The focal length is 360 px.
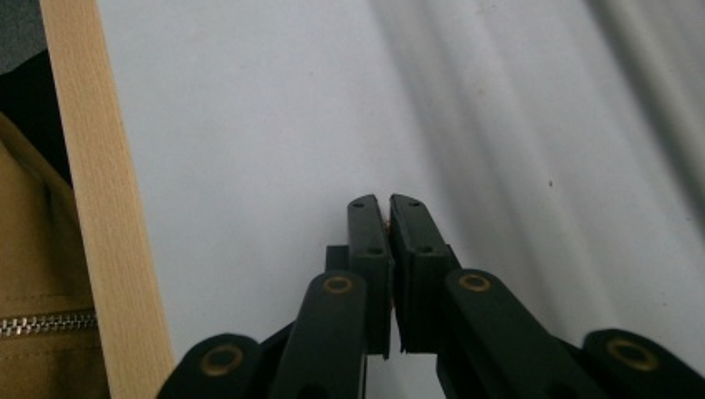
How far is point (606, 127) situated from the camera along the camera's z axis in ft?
0.383

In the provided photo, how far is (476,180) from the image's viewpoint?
0.115 metres

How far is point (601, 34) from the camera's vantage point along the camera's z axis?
0.123 meters

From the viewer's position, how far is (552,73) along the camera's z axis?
12.1 centimetres

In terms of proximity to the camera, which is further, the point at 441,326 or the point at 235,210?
the point at 235,210

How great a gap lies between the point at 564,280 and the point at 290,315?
0.083 metres

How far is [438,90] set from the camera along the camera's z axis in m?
0.121

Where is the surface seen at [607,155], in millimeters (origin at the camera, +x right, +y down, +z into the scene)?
(82, -14, 115)

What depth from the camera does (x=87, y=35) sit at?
14.7cm

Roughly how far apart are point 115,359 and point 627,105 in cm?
19.3

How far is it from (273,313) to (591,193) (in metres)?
0.105

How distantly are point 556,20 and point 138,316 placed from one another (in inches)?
7.03

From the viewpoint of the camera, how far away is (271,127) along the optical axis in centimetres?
12.0

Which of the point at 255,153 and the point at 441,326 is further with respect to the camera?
the point at 255,153

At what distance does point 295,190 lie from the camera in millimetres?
116

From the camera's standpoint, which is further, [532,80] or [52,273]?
[52,273]

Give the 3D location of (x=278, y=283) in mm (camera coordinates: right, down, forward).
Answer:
(-22, 26, 111)
